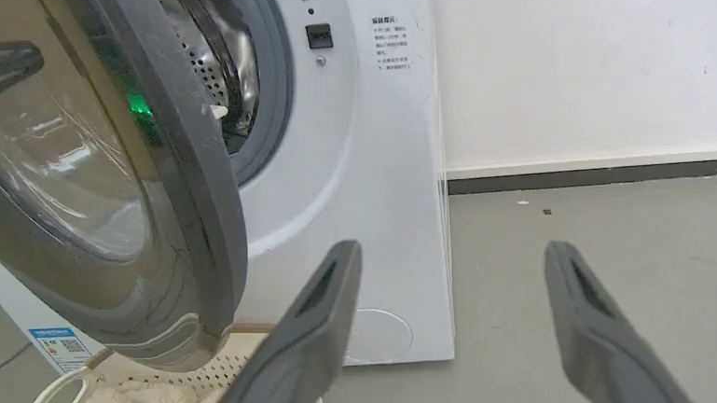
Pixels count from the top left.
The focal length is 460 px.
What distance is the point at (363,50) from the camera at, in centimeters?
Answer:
It's 43.5 centimeters away.
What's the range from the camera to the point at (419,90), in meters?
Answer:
It's 0.444 meters away.
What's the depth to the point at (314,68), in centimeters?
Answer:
About 47.2 centimeters.
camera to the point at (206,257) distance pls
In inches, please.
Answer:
11.5 inches from the camera.
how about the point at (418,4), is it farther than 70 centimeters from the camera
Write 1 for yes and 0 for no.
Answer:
0
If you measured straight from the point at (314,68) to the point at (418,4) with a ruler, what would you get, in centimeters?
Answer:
Estimated: 12.2 centimeters.
